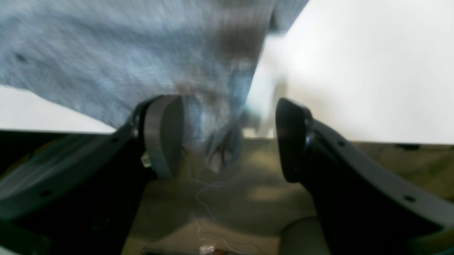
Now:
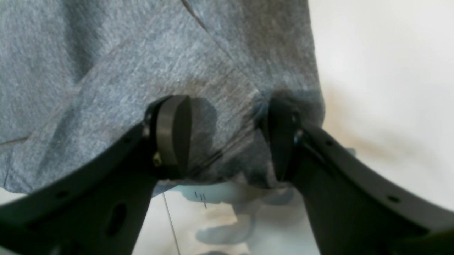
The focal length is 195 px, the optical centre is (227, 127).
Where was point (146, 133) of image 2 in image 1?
on the gripper
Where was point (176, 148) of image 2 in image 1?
on the gripper
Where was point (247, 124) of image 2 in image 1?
moved
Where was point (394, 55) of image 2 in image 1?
out of view
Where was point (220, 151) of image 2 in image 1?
moved
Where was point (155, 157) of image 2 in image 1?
on the gripper
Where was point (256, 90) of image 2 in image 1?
moved
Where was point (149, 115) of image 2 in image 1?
on the gripper
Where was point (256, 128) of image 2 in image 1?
moved
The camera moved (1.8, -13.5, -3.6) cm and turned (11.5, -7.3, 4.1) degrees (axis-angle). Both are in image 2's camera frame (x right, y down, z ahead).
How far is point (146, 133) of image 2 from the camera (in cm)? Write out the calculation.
Match in image 1: it moves with the camera, so can't triangulate
Estimated depth ≈ 8.0 cm
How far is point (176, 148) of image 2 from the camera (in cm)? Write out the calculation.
Match in image 1: it moves with the camera, so can't triangulate
Estimated depth ≈ 8.5 cm
